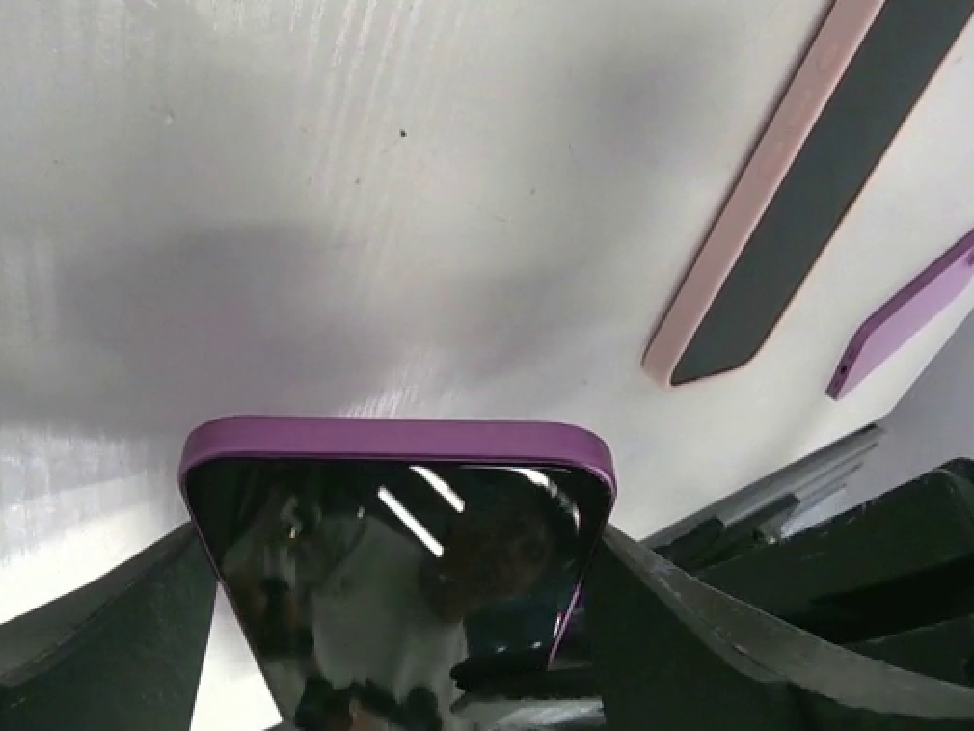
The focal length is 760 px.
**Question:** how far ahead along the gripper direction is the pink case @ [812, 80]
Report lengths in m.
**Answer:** 0.134 m

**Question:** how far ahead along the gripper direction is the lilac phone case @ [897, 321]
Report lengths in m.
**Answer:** 0.274 m

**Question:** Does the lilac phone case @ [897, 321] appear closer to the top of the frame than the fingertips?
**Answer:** yes

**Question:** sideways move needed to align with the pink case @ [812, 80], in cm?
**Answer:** right by 11.6 cm

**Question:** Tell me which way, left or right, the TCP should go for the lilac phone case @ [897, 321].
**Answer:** right

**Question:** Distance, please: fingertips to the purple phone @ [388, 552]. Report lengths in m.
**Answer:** 0.017 m

